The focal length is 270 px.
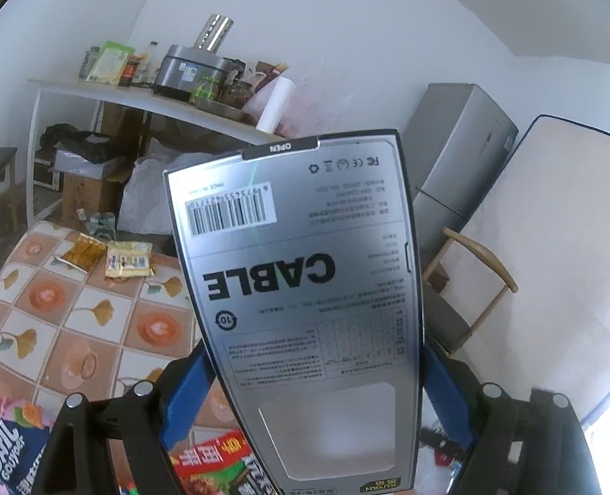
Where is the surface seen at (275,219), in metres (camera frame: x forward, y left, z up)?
(0.084, 0.009, 0.009)

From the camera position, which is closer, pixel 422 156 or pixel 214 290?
pixel 214 290

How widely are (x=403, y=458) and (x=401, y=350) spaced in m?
0.066

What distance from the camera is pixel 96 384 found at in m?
0.213

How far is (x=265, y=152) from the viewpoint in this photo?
81 mm

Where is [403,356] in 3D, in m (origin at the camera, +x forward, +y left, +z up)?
(0.089, -0.037, -0.040)

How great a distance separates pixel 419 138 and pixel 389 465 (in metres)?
2.051

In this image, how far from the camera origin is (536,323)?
3.060 feet

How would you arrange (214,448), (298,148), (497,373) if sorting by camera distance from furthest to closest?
(497,373) > (214,448) > (298,148)

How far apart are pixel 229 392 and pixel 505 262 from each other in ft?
5.420

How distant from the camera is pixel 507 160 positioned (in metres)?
1.485

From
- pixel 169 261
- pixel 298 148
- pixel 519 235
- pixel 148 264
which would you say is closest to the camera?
pixel 298 148

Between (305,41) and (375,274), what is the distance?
7.048ft

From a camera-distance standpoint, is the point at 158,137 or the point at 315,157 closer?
the point at 315,157

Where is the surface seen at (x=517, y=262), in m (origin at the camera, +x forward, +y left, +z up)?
(1.167, -1.188, -0.066)

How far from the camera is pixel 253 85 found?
0.928m

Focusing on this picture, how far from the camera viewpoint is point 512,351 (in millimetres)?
997

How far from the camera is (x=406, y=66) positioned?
5.551 feet

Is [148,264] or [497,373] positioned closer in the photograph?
[148,264]

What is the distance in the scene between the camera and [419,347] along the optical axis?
0.292ft

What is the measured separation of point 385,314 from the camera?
0.087 m

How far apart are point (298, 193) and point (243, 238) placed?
0.073 feet

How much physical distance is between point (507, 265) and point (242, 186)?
1639 mm
